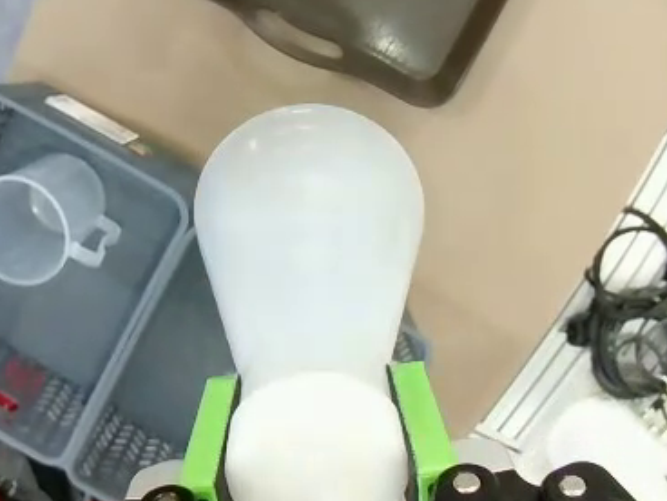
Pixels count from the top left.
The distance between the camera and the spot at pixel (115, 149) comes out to 49.0 cm.
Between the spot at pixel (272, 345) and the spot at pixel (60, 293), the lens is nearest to the spot at pixel (272, 345).
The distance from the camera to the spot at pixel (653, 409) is 78.7 cm.
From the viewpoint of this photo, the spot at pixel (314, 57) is 53.8 cm away.
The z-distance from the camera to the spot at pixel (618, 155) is 60.3 cm.
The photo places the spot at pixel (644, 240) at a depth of 77.4 cm.
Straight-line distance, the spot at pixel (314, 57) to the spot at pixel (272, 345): 44.1 cm.
